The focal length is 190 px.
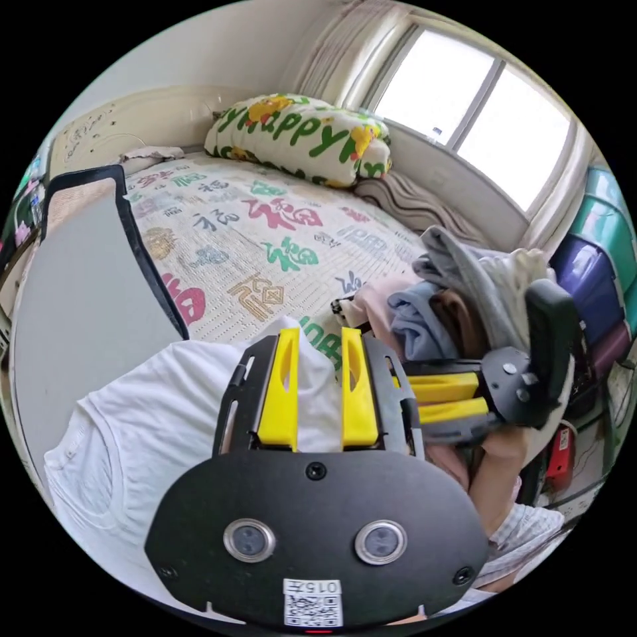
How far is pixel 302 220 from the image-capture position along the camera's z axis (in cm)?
45.6

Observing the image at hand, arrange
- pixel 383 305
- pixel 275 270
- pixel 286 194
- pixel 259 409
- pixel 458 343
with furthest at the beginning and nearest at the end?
pixel 286 194, pixel 275 270, pixel 383 305, pixel 458 343, pixel 259 409

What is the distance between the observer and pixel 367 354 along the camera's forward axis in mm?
97

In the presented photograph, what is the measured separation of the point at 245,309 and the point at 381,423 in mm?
240

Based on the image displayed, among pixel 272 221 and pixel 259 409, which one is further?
pixel 272 221

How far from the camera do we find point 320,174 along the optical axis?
2.336 ft

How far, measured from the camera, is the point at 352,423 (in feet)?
0.214

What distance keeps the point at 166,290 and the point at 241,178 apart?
64.1cm

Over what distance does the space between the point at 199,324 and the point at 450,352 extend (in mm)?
316

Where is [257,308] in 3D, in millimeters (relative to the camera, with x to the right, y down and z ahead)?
(-95, -26, 262)

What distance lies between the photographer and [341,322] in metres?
0.286

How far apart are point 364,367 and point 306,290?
0.239m

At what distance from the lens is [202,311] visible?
0.757ft

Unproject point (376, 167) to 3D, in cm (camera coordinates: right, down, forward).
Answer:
(26.4, -76.8, 69.0)

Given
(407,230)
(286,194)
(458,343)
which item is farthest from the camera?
(407,230)

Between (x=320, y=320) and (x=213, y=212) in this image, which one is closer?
(x=320, y=320)

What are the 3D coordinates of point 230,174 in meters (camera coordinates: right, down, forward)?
(-0.386, -0.638, 0.573)

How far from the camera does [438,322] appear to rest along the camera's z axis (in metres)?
0.189

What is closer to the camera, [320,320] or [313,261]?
[320,320]

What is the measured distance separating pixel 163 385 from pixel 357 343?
195mm

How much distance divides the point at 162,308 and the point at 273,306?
0.164 metres

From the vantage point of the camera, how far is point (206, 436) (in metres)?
0.140

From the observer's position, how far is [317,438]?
0.182 meters
